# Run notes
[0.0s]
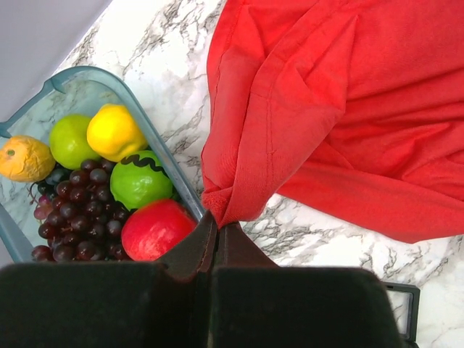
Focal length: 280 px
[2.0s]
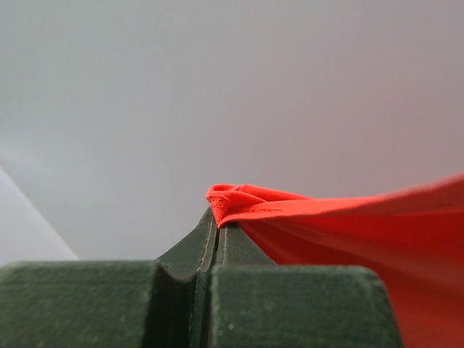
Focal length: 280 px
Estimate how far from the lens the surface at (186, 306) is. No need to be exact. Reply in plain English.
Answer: Estimated at 52 millimeters.
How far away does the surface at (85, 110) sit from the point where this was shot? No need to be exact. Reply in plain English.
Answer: Looks like 517 millimeters.
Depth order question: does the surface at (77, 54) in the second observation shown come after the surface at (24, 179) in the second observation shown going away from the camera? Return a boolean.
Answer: false
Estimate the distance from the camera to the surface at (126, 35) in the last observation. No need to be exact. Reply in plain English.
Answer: It's 475 millimeters away.
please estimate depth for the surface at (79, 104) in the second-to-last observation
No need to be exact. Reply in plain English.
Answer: 357 millimeters or so.
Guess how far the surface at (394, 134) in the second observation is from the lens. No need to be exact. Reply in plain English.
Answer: Close to 498 millimeters.
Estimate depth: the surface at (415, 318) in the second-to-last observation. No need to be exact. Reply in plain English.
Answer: Estimated at 329 millimeters.
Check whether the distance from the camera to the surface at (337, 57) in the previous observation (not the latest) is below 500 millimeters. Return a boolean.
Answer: true
